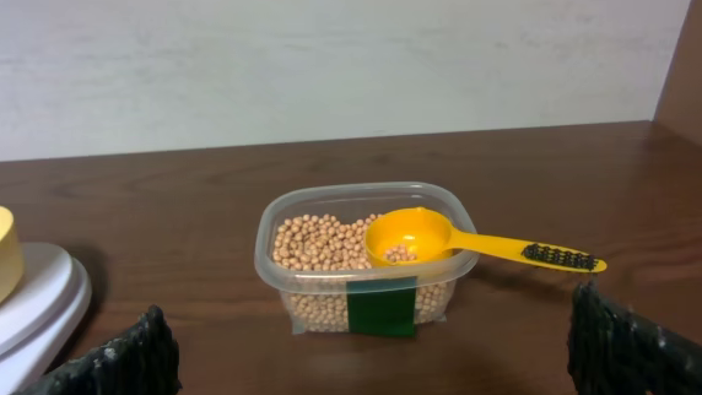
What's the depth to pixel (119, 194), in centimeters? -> 49.8 centimeters
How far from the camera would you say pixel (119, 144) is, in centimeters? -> 59.6 centimeters
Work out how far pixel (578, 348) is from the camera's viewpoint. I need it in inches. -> 3.4 inches
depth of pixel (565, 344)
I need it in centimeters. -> 28.2 centimeters
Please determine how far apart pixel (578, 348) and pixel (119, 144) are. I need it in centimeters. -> 65.4 centimeters
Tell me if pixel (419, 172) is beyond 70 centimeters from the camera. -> no
